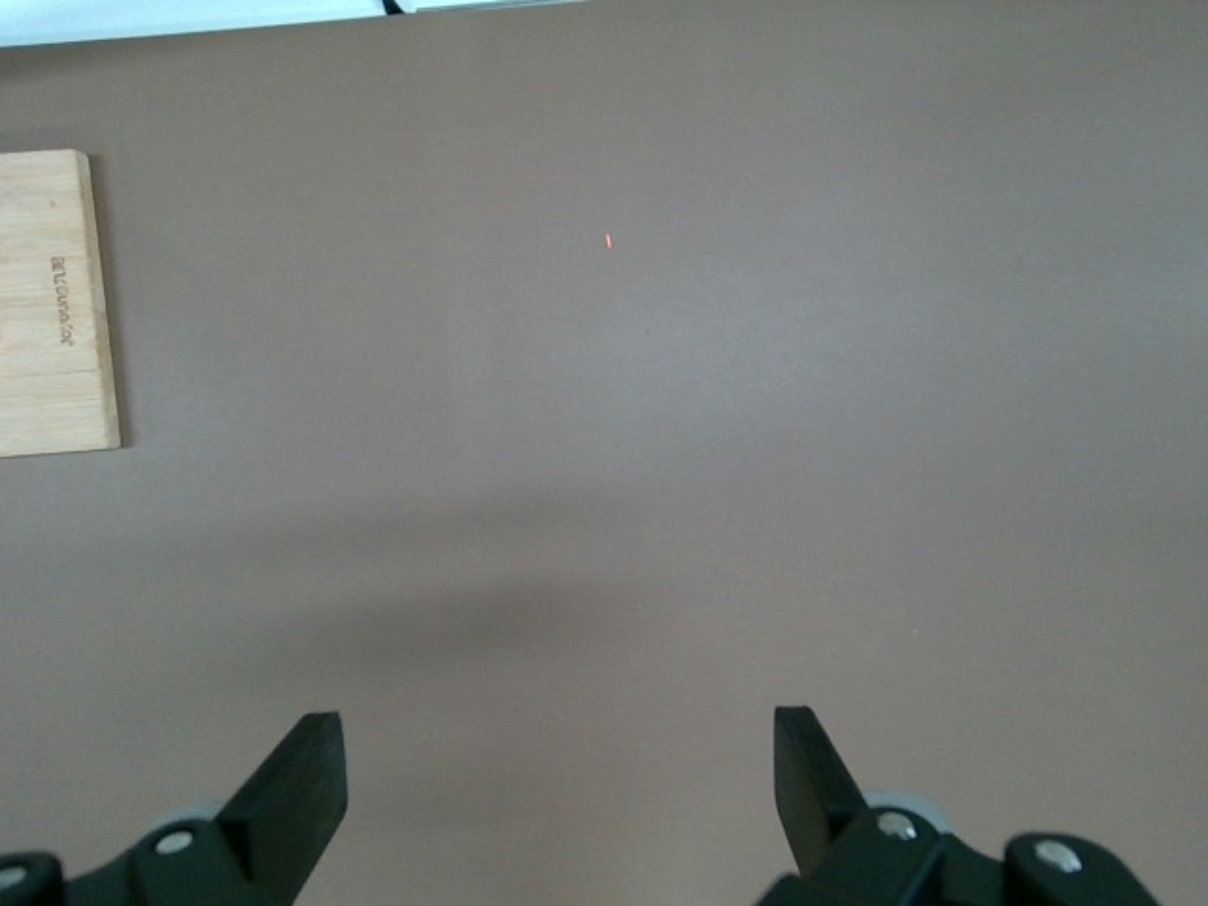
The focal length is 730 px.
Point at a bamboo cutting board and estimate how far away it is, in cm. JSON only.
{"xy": [57, 369], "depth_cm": 57.9}
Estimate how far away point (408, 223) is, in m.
0.589
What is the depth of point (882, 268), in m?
0.592
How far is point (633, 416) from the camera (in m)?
0.598
